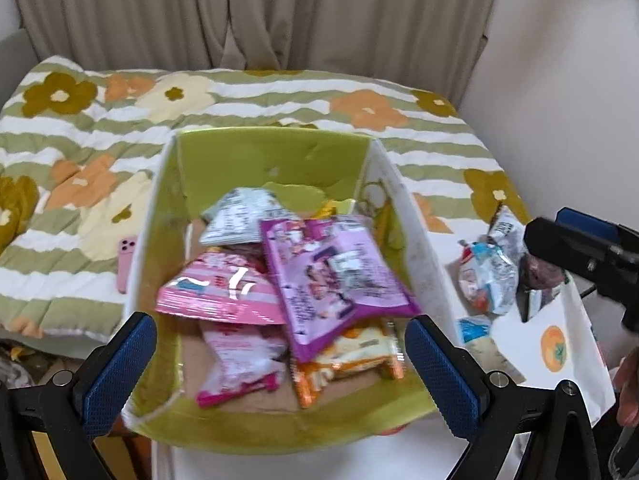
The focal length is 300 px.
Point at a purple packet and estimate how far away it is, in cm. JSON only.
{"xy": [331, 277], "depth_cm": 22.8}
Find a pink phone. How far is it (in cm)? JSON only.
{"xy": [126, 251], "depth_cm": 55.5}
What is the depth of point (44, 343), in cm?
50.0
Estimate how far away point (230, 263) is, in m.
0.266
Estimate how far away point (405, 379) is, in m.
0.244
